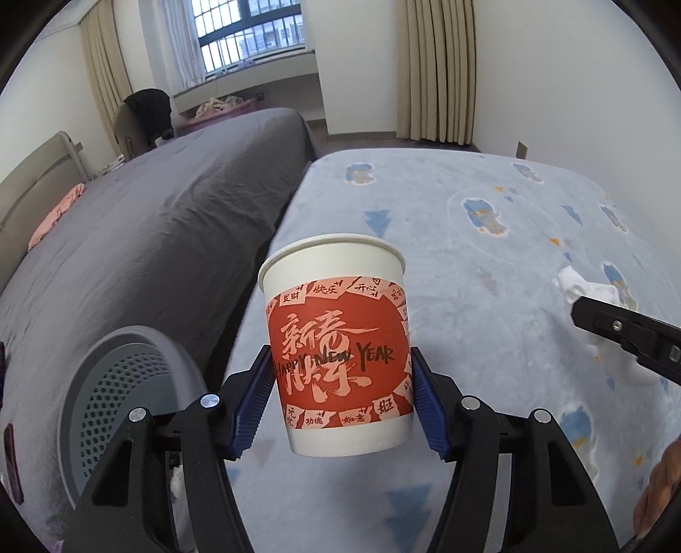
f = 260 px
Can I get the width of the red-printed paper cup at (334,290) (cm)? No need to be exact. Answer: 5 centimetres.
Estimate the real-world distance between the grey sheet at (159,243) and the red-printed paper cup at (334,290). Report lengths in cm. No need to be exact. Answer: 43 centimetres.
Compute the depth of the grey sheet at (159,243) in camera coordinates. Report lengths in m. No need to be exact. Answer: 0.38 metres.
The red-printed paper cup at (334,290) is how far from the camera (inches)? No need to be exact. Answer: 4 inches.
